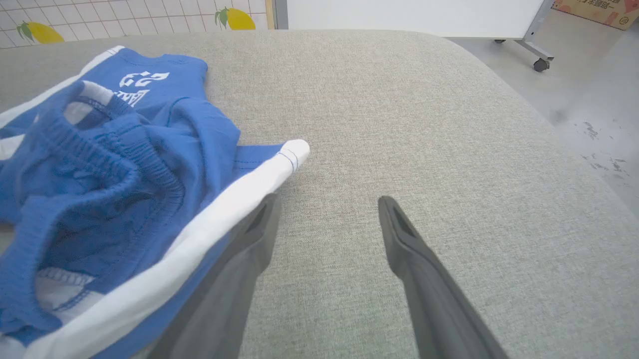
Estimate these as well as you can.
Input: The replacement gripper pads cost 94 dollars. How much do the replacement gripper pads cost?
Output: 94 dollars
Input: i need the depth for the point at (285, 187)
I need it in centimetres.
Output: Looks like 16.8 cm.
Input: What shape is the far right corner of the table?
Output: It is rounded.
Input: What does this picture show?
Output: A gripper with two dark fingers is over a grey-beige surface, next to a crumpled blue garment with white parts.
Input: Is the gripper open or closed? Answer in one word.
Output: Open
